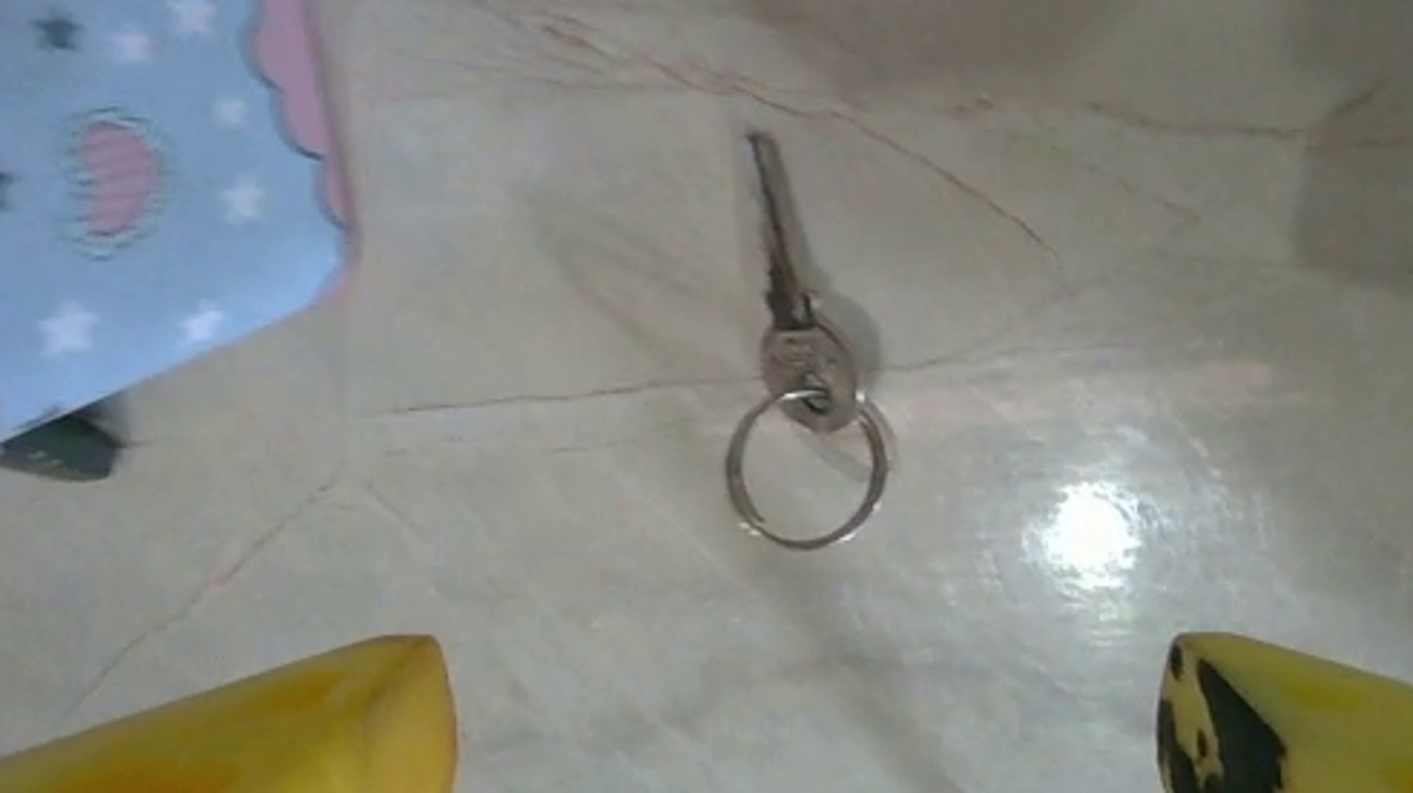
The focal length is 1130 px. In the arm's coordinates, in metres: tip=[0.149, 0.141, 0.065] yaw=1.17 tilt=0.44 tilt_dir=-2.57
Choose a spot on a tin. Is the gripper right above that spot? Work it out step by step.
Tin: pixel (53, 7)
Where the gripper would land: (973, 450)
Gap right in the picture: about -0.102 m
Gap up in the picture: about 0.057 m
Picture right, in the arm's axes = (cos(yaw), sin(yaw)) = (cos(1.17), sin(1.17)) = (0.390, 0.921)
Picture up, in the arm's axes = (-sin(yaw), cos(yaw)) = (-0.921, 0.390)
Move = gap right * picture right + gap up * picture up = -0.102 * (0.390, 0.921) + 0.057 * (-0.921, 0.390) = (-0.092, -0.072) m
Goal = tip + move = (0.149, 0.141) + (-0.092, -0.072) = (0.057, 0.069) m
Distance to move = sqrt((-0.092)^2 + (-0.072)^2) = 0.117 m
Lined up (within 0.02 m)? 0.117 >= 0.02, so no
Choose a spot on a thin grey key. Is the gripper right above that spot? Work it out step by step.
Thin grey key: pixel (788, 265)
Where the gripper would land: (973, 450)
Gap right in the picture: about -0.025 m
Gap up in the picture: about 0.023 m
Picture right, in the arm's axes = (cos(yaw), sin(yaw)) = (cos(1.17), sin(1.17)) = (0.390, 0.921)
Picture up, in the arm's axes = (-sin(yaw), cos(yaw)) = (-0.921, 0.390)
Move = gap right * picture right + gap up * picture up = -0.025 * (0.390, 0.921) + 0.023 * (-0.921, 0.390) = (-0.031, -0.014) m
Goal = tip + move = (0.149, 0.141) + (-0.031, -0.014) = (0.118, 0.127) m
Distance to move = sqrt((-0.031)^2 + (-0.014)^2) = 0.034 m
Lined up (within 0.02 m)? 0.034 >= 0.02, so no
